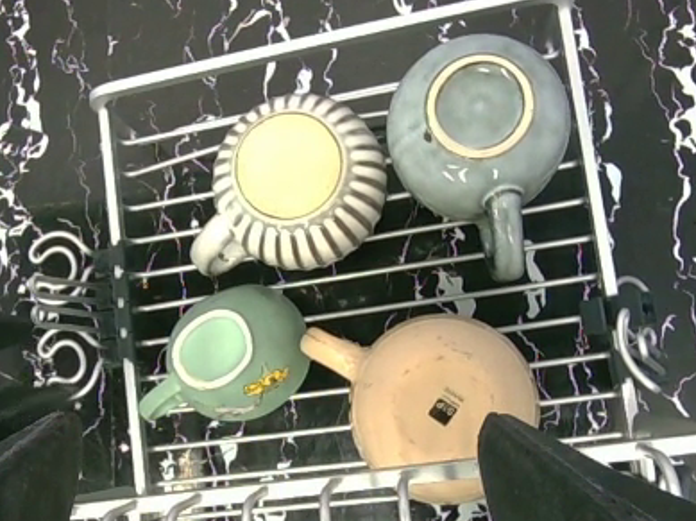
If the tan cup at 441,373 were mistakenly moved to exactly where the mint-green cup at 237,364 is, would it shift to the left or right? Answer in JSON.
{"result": "left"}
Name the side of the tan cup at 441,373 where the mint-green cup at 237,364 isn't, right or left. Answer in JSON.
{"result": "right"}
